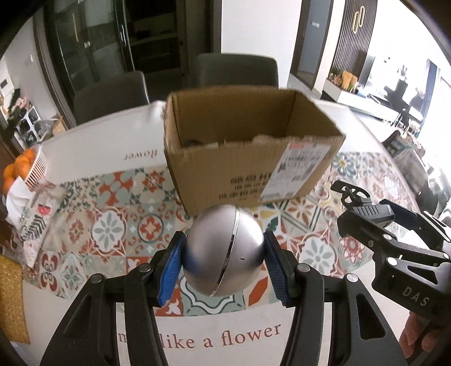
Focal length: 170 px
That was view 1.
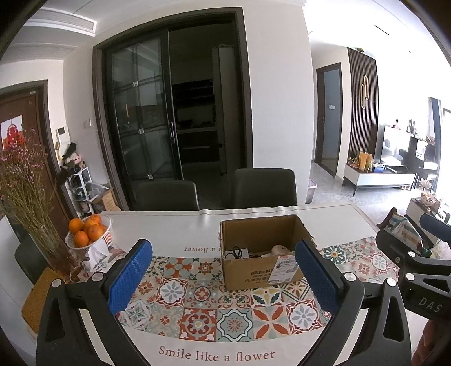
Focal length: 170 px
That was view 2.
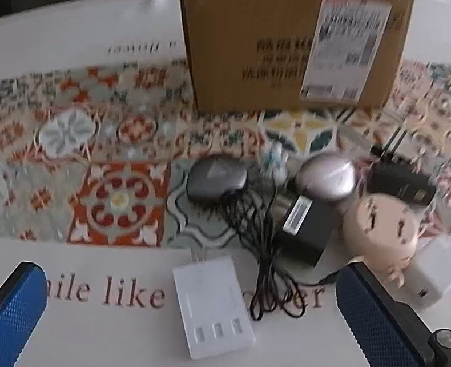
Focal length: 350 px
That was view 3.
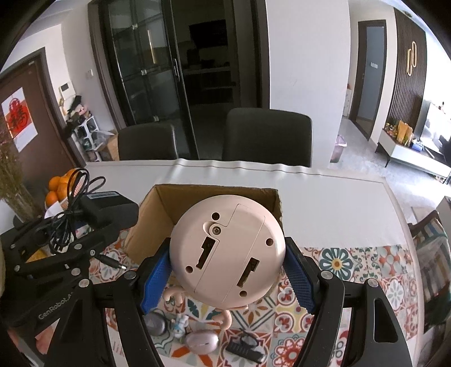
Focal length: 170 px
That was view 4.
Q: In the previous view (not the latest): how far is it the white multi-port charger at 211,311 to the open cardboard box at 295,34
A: 10 inches
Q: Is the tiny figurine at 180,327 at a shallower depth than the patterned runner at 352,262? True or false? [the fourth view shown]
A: true
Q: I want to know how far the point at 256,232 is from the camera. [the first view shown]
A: 4 inches
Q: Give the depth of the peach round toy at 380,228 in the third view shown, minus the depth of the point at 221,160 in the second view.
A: -64 inches
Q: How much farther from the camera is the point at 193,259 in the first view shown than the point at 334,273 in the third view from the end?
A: 1 inch
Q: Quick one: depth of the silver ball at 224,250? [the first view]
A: 4 inches
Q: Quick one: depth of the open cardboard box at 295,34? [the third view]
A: 12 inches
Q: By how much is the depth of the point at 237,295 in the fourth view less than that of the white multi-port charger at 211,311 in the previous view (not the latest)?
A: 7 inches
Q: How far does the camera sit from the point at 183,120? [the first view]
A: 11 inches
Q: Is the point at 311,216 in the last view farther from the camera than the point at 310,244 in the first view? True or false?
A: true
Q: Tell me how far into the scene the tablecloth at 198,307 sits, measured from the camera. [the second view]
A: 16 inches
